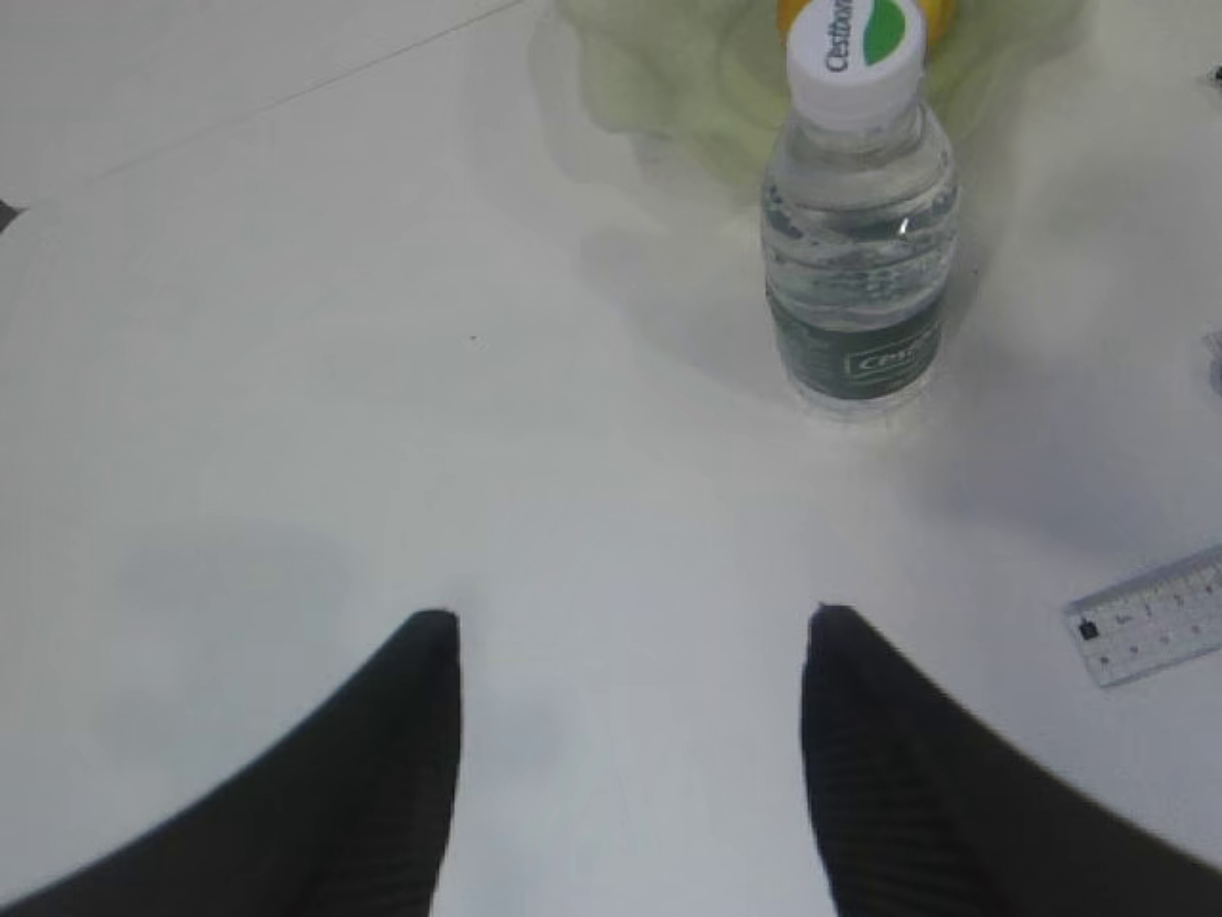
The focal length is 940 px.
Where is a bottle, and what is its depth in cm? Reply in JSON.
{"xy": [860, 224], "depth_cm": 26.1}
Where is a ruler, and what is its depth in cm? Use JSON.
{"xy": [1152, 621], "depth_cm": 32.1}
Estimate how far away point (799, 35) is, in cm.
22.9
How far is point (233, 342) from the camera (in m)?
0.471
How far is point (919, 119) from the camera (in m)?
0.243
